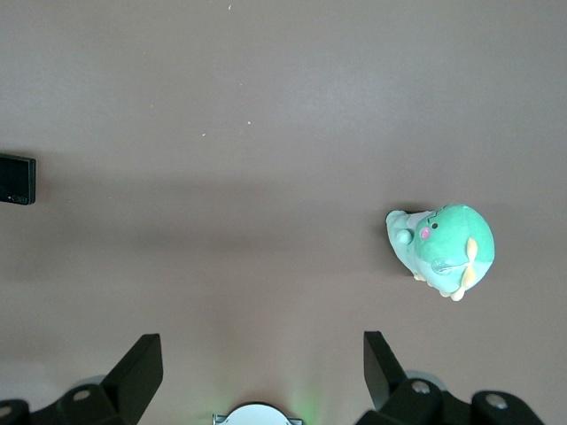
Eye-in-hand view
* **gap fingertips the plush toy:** 36.1 centimeters
